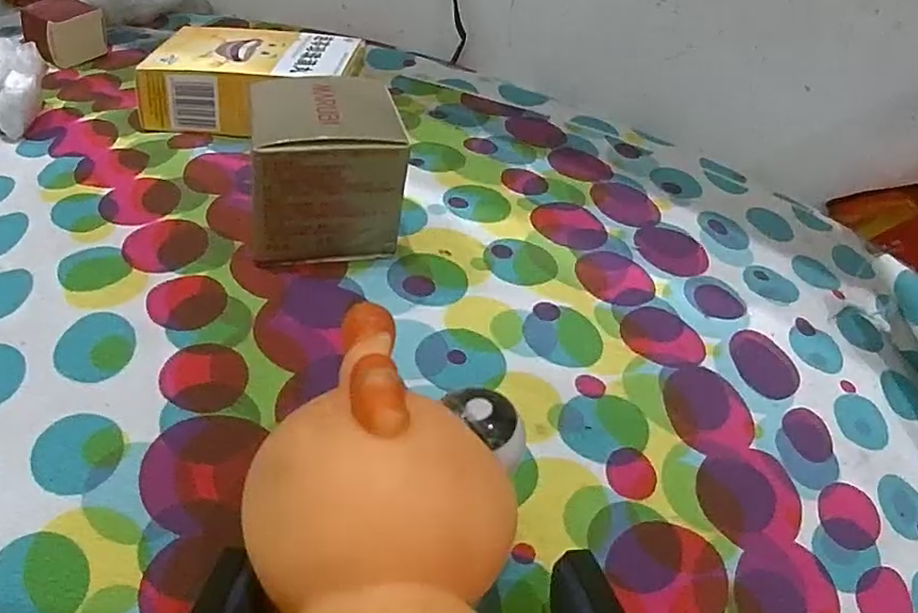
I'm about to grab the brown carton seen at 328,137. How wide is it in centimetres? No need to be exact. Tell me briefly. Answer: About 4 centimetres across.
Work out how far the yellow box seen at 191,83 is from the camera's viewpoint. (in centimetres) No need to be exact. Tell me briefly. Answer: The depth is 23 centimetres.
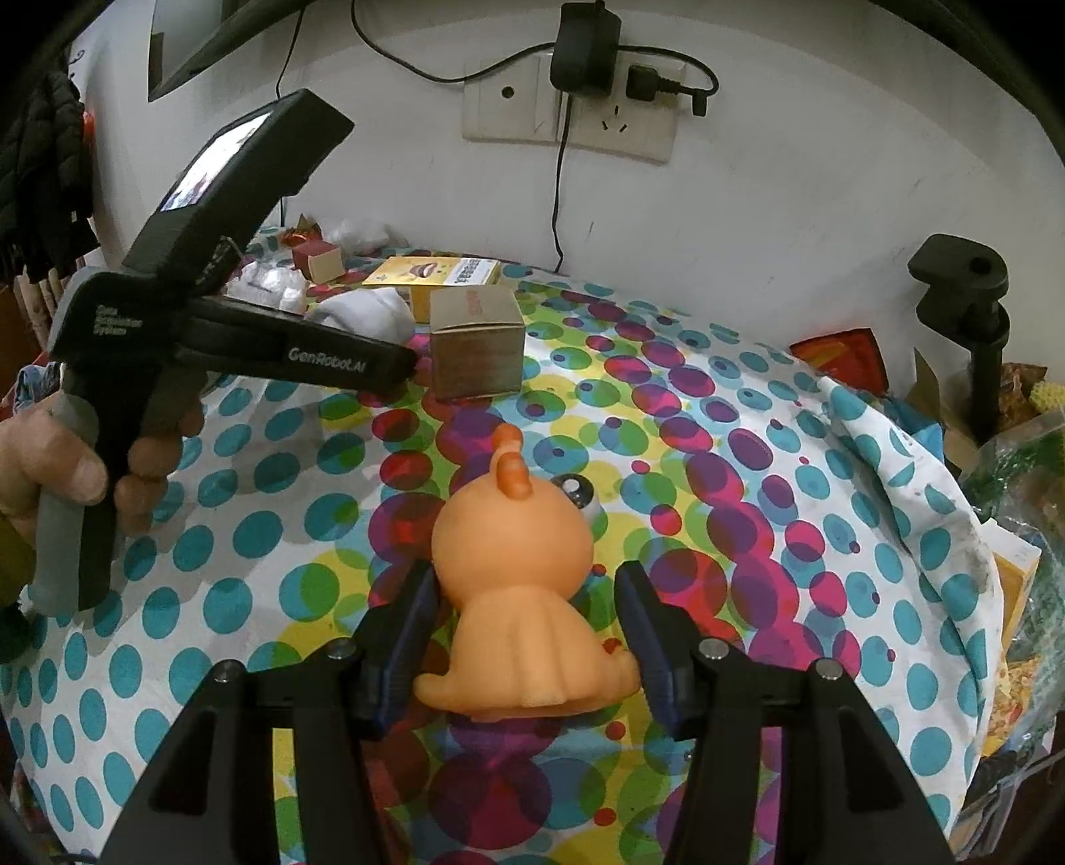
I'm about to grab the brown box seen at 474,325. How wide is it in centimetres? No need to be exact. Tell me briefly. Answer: About 4 centimetres across.
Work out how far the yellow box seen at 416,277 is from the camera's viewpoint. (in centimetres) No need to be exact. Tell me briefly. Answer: The depth is 24 centimetres.
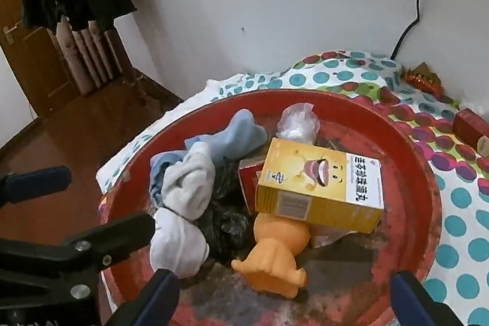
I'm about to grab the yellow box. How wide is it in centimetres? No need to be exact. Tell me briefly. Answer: About 6 centimetres across.
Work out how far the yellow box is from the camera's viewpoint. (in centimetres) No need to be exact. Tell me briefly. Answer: The depth is 19 centimetres.
